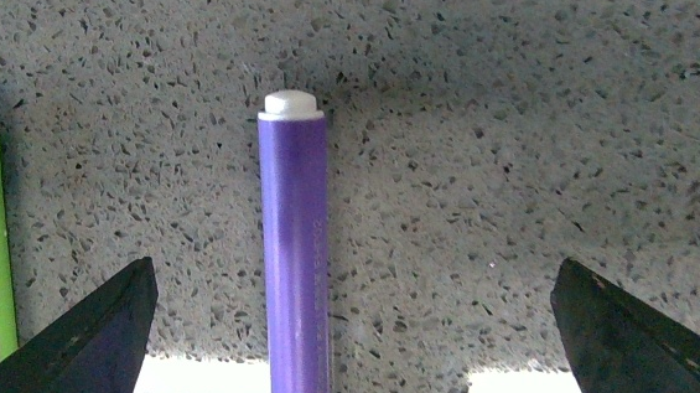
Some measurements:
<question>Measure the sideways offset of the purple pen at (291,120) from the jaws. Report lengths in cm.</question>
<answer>left 1.1 centimeters</answer>
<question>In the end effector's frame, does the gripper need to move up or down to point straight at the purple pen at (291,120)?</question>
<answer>up</answer>
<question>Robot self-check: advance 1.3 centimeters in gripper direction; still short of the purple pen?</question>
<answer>yep</answer>
